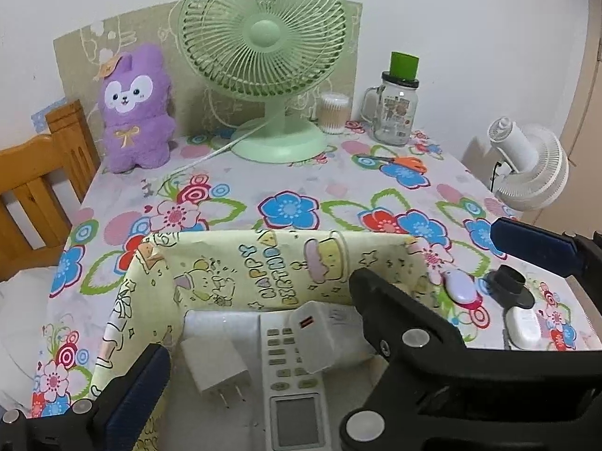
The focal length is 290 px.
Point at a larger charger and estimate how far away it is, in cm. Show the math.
Position in the image: (314, 337)
Edge pixels: (315, 301), (342, 367)
Apparent span = √((342 - 315)² + (367 - 301)²) = 71 px
True span ≈ 4.8 cm
Depth = focal length × true span / apparent span = 290 × 4.8 / 71 = 19.6 cm
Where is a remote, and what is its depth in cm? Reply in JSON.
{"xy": [291, 389], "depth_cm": 18.9}
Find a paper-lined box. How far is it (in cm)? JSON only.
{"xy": [229, 262], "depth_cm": 20.2}
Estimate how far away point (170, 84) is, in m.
0.39
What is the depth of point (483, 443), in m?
0.04
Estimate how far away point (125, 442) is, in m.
0.07
